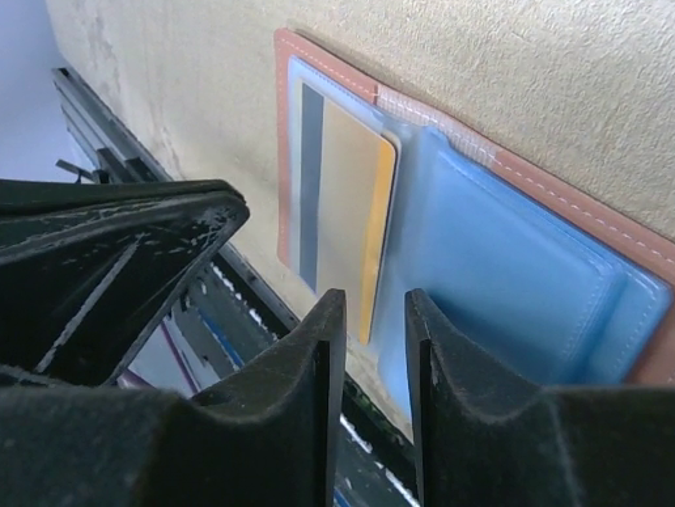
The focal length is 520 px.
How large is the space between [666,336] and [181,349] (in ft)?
1.494

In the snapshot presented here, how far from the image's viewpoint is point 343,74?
0.159 meters

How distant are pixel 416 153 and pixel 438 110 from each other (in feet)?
0.043

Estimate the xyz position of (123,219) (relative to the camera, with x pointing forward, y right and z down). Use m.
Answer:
(0.159, -0.064, -0.010)

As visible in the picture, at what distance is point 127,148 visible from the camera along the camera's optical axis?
1.484 ft

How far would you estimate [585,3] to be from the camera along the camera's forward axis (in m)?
0.092

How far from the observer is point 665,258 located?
9.5 cm

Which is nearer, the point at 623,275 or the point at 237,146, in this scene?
the point at 623,275

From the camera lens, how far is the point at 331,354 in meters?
0.106

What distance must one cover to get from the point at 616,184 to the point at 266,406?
0.079m

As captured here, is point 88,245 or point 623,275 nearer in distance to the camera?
point 623,275

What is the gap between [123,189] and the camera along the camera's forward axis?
168 millimetres

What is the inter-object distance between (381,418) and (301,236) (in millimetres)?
86

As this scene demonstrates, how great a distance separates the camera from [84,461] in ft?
0.108

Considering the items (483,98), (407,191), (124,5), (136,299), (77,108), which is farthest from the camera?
(77,108)

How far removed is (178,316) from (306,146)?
0.318 meters

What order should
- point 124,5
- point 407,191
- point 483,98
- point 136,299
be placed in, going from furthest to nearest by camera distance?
1. point 124,5
2. point 136,299
3. point 407,191
4. point 483,98

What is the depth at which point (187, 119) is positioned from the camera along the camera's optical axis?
0.303 metres

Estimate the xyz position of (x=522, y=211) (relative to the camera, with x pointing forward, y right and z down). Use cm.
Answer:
(11.4, 4.2, -1.0)

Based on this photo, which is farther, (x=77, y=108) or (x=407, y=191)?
(x=77, y=108)

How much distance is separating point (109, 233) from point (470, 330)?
0.110 metres

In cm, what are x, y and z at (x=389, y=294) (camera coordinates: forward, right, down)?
(17.4, 1.8, 1.4)

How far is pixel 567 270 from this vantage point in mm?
107
